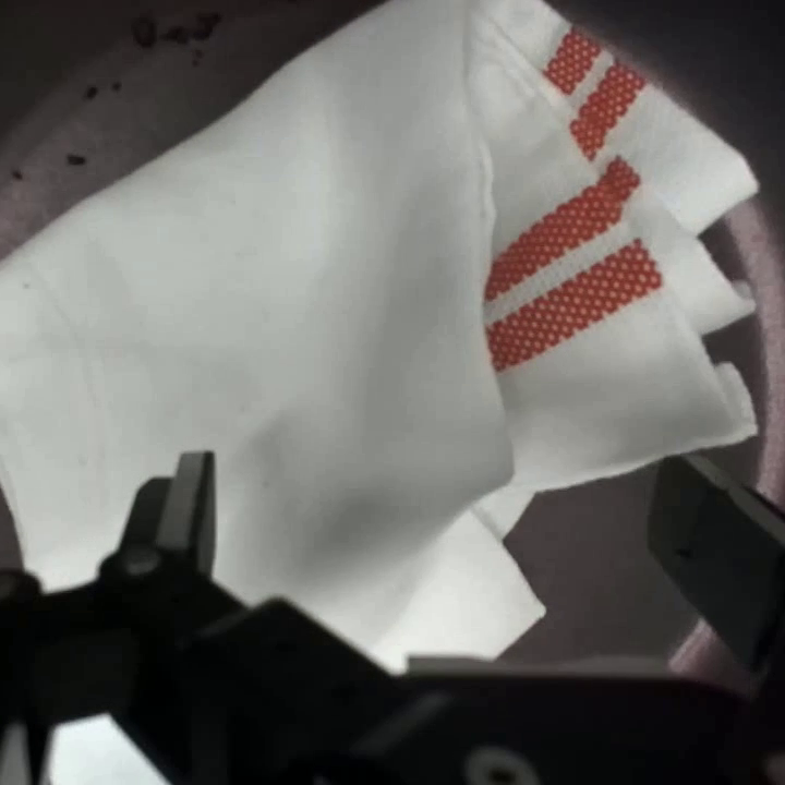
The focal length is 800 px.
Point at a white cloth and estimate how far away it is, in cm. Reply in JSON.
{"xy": [252, 312], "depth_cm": 19.6}
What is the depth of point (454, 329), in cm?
16.1
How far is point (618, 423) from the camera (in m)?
0.165
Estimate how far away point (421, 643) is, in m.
0.218
